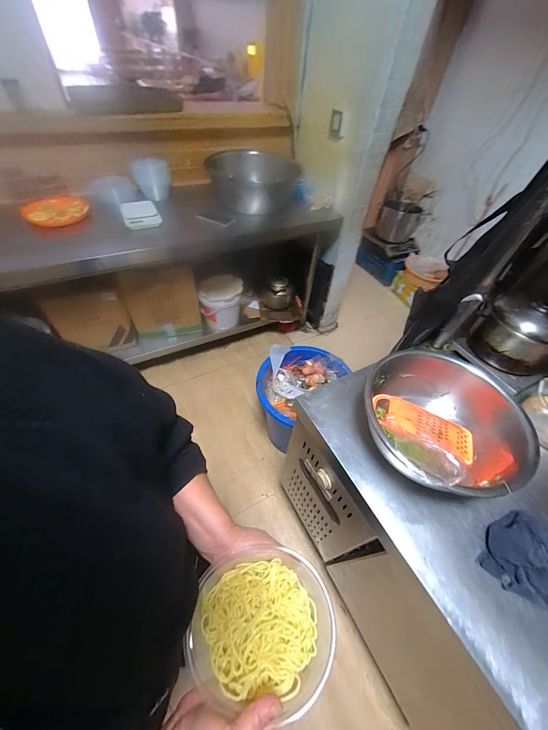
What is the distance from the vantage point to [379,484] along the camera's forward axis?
23.54 inches

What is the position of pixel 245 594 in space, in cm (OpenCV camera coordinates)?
(-3.7, 29.8, 36.5)

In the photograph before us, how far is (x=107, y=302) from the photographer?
1.34m

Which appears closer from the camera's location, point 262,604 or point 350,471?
point 262,604

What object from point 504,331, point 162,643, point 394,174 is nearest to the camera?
point 162,643

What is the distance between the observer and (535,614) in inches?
18.76

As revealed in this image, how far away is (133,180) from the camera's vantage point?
4.548 ft

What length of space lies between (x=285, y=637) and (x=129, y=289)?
1407 millimetres

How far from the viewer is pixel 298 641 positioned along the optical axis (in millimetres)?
340

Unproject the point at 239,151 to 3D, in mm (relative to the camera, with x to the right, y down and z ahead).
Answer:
(-185, -1148, 1512)

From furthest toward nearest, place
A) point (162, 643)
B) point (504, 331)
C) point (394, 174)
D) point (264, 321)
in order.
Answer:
point (394, 174), point (264, 321), point (504, 331), point (162, 643)

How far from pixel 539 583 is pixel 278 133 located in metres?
2.10

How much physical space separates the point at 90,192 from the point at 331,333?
1.58 metres

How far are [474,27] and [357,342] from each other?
1949mm

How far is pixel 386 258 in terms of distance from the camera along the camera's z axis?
2.49m

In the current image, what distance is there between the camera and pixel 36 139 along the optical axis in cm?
116.6

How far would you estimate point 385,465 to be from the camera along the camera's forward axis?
0.62 meters

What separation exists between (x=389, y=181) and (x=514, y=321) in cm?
214.0

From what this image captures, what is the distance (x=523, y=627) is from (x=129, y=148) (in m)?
2.02

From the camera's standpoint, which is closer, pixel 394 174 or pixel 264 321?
pixel 264 321

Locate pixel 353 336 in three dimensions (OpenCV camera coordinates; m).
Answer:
(0.594, -0.212, 2.114)

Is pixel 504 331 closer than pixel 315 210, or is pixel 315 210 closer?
pixel 504 331

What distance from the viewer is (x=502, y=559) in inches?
20.02
